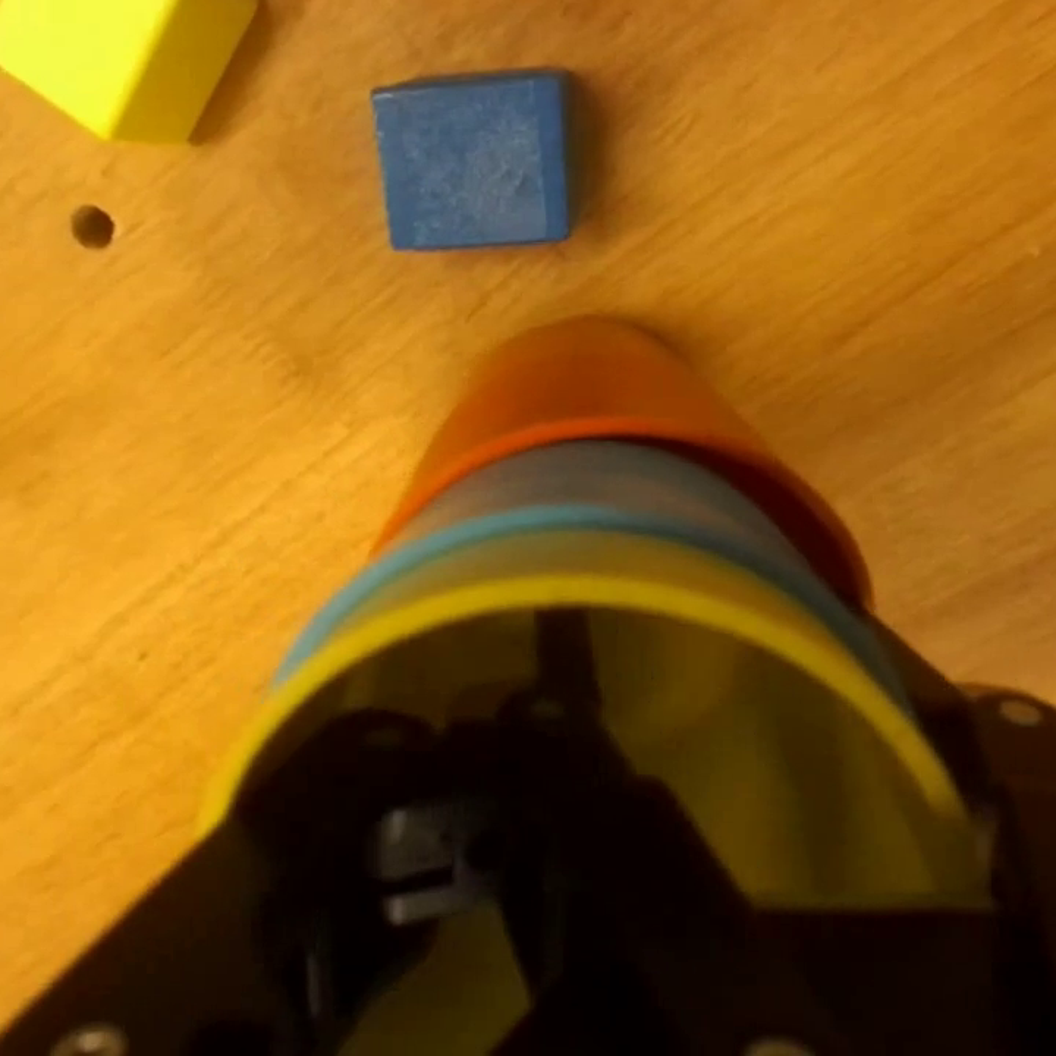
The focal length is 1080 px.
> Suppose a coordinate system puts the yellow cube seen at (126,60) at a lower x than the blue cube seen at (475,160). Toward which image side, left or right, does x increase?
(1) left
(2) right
(2)
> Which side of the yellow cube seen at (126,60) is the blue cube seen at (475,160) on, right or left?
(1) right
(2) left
(1)
